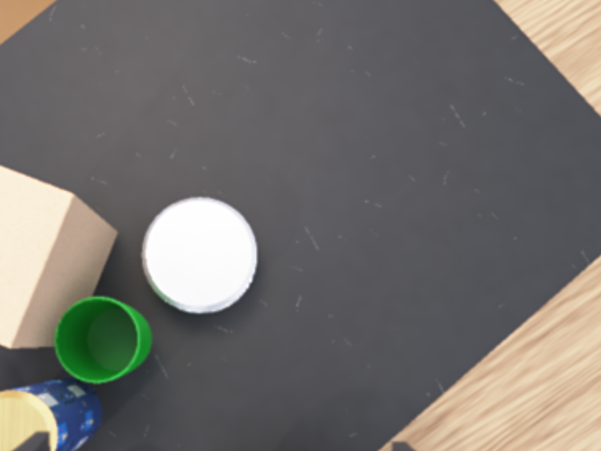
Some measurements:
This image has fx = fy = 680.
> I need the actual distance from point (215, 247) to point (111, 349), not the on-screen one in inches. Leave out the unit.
5
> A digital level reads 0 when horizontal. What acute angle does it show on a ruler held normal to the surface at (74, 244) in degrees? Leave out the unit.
0
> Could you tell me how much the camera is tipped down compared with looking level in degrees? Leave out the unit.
79
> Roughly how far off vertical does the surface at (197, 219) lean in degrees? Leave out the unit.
90
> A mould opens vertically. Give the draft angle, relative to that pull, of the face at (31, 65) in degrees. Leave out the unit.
90
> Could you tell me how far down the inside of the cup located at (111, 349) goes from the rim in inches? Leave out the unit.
3
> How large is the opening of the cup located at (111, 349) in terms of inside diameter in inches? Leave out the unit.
2
